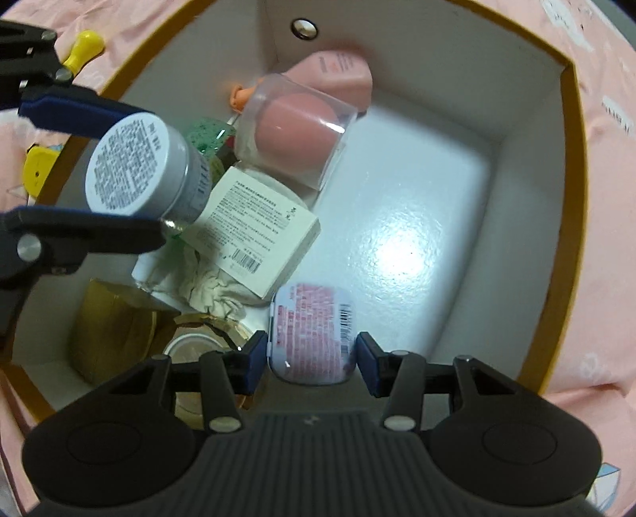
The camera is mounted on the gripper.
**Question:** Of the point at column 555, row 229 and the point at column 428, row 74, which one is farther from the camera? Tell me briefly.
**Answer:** the point at column 428, row 74

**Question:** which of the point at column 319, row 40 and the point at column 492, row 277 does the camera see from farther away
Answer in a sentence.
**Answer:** The point at column 319, row 40 is further.

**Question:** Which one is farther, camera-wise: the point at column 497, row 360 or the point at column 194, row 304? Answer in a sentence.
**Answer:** The point at column 194, row 304 is further.

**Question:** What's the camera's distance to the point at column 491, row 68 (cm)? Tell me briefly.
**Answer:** Maybe 13.6cm.

